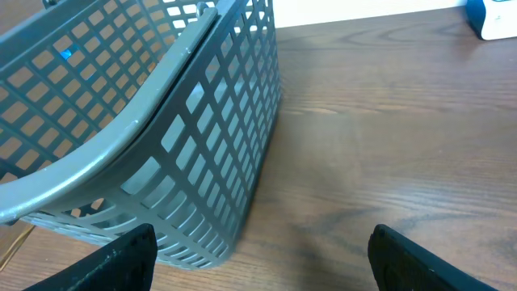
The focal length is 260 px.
Lateral shift needed to align the end effector with the basket located at (139,105)? left 61 millimeters
Along the gripper's forward direction, how far do the fingertips have left to the basket located at (139,105)? 57 millimeters
Vertically, in the gripper's view, how far is the basket located at (139,105) from the jaws' center line? up 32 millimeters
